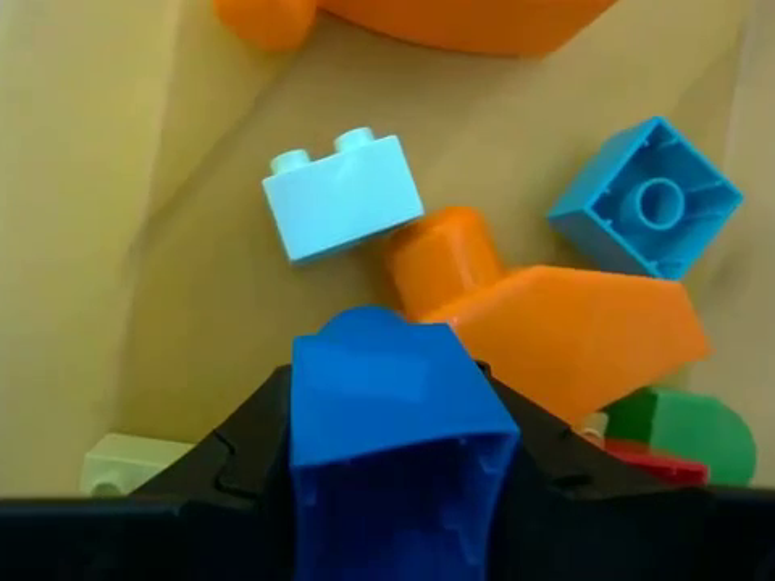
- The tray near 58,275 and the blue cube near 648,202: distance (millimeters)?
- Roughly 164 mm in a straight line.
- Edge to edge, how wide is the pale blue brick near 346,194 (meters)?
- The pale blue brick near 346,194: about 0.020 m.
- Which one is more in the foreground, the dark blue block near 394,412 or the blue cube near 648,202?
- The nearer one is the dark blue block.
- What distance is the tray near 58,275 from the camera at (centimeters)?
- The camera is 14.6 cm from the tray near 58,275.
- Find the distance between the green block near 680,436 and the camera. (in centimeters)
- It's about 12.5 cm away.
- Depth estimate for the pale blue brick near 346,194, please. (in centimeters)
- 11.9 cm.
